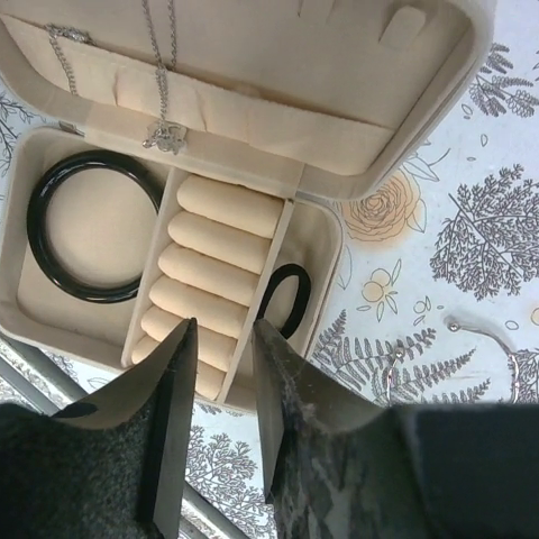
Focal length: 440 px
> To shove the floral table cover seen at x=468, y=241 toward the middle of the image, which side of it do you press on, right or left?
right
> Is a left pan the correct fix for the floral table cover seen at x=468, y=241 being off-centre?
no
